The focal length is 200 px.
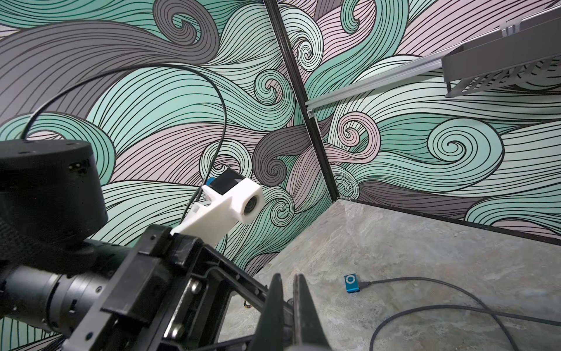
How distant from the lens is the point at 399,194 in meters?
0.632

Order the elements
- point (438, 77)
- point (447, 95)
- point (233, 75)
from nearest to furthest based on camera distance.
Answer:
1. point (447, 95)
2. point (438, 77)
3. point (233, 75)

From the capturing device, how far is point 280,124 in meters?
0.713

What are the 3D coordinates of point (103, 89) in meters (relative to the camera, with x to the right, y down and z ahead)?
(-0.417, -0.178, 0.450)

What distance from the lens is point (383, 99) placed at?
54.5 centimetres

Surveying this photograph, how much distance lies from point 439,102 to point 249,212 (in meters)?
0.515

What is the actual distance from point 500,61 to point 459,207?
0.388m

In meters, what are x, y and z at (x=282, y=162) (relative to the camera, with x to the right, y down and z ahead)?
(-0.012, -0.038, 0.725)

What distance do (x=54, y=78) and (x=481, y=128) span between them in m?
0.909

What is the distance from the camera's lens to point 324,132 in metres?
0.747

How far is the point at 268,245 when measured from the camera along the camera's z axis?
70.9 cm

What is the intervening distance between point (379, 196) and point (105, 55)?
33.44 inches

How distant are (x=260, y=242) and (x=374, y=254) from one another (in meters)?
0.363

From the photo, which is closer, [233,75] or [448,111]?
[448,111]

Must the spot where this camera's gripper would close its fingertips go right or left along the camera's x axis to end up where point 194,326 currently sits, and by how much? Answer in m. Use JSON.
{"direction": "left", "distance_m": 0.049}

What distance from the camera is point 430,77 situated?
45.0 centimetres

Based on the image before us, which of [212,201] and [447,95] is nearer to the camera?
[212,201]

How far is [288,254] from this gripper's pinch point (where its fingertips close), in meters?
0.597

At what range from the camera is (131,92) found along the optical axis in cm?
47.7

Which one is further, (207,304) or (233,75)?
(233,75)

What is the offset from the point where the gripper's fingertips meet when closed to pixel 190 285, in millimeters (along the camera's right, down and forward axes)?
(-54, 8, 16)

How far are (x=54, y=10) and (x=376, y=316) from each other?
2.878 feet

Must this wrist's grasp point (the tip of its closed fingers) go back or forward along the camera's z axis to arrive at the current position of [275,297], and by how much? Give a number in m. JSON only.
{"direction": "back", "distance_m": 0.018}

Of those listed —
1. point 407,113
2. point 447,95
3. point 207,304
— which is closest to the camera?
point 207,304

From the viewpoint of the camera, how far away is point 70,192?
12.3 centimetres

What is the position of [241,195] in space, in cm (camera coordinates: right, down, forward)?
(-3.9, 1.8, 17.4)

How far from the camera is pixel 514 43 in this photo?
9.77 inches
